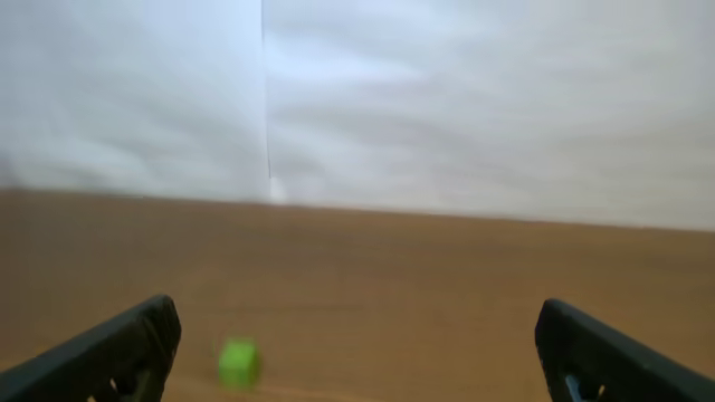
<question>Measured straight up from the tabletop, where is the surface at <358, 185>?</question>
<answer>38 mm</answer>
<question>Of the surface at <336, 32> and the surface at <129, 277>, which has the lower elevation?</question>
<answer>the surface at <129, 277></answer>
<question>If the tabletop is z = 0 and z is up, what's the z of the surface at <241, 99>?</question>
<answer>185 mm</answer>
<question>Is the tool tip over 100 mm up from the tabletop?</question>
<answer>yes</answer>
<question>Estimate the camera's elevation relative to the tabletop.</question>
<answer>276 mm</answer>
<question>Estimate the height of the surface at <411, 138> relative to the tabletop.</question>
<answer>131 mm</answer>
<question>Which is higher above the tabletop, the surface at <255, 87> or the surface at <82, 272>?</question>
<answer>the surface at <255, 87></answer>
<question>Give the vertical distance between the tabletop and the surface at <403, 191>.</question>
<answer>33 mm</answer>
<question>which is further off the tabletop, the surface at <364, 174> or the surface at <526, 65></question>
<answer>the surface at <526, 65></answer>
